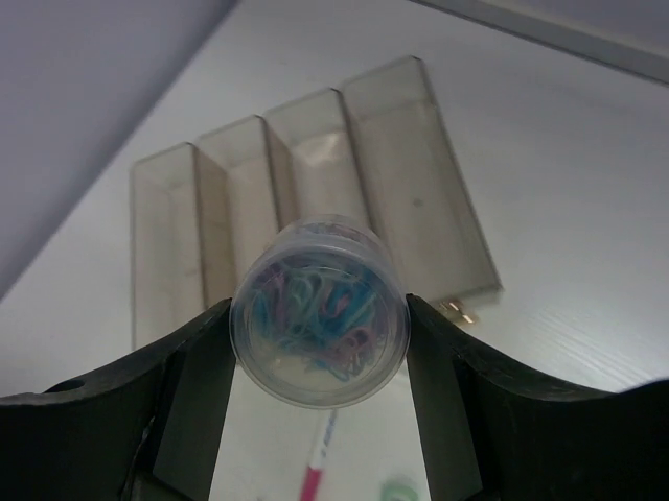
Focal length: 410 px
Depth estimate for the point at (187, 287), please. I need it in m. 0.438
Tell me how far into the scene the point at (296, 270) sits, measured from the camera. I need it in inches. 5.1
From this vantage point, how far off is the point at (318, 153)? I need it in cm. 43.7
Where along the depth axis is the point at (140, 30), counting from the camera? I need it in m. 0.498
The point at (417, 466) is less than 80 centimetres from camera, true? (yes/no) yes
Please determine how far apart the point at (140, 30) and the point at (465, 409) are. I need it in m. 0.580
